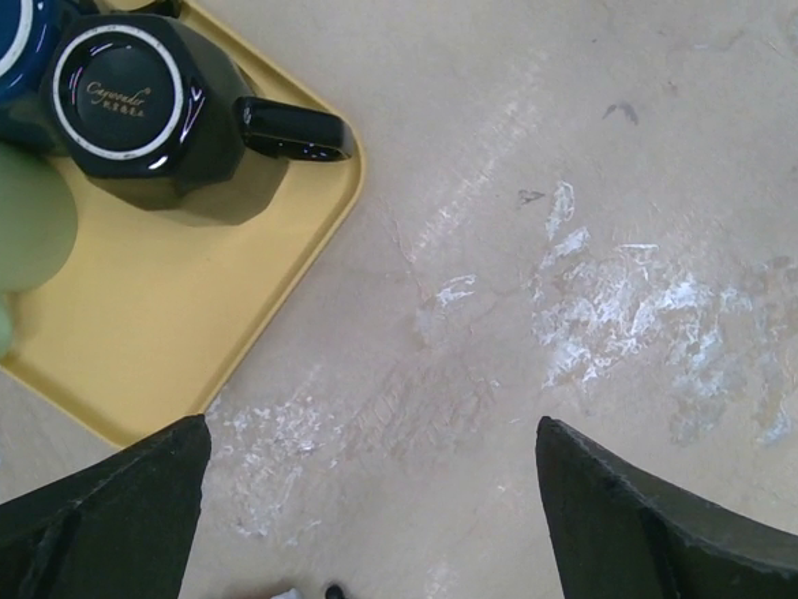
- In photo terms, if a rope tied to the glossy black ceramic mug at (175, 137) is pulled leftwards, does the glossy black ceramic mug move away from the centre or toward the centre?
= away from the centre
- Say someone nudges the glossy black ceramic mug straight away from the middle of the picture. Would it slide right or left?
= left
